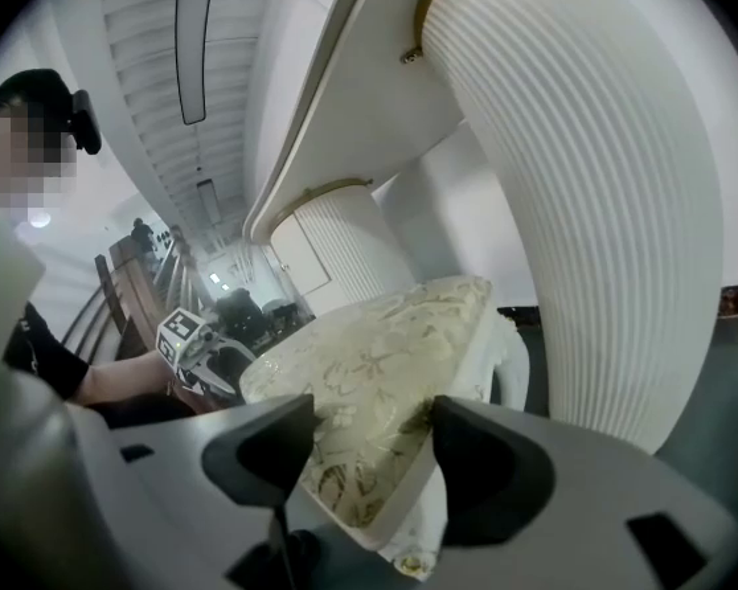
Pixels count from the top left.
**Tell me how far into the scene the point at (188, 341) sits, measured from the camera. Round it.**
About 0.26 m

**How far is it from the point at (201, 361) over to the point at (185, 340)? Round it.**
About 0.05 m

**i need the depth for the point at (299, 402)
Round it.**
About 0.08 m

